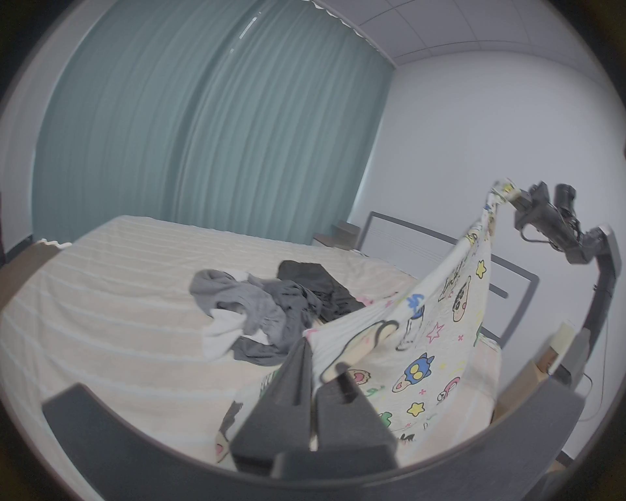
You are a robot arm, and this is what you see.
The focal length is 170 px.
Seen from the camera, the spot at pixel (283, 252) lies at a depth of 3.4ft.
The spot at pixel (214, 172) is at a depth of 3.6ft.
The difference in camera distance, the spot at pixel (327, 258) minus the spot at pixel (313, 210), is -1.5ft.
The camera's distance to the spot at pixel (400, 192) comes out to 4.6ft.
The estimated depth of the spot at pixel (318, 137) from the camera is 4.5ft.
